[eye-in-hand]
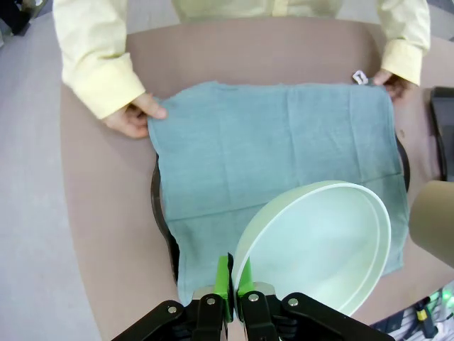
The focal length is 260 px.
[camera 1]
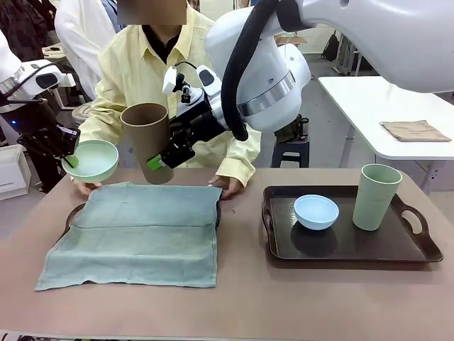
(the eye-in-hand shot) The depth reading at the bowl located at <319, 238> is one hundred seventy-seven millimetres.
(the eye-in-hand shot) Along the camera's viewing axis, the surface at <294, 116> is three hundred ninety-five millimetres out.
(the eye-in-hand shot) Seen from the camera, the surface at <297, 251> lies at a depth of one hundred seventy-seven millimetres.
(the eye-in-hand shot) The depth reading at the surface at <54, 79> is one thousand seventy-four millimetres.
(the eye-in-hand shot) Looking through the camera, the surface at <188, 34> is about three hundred eighty-six millimetres away.
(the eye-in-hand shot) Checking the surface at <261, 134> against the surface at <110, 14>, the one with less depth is the surface at <110, 14>.
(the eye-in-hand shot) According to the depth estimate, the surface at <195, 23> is three hundred ninety millimetres from the camera.
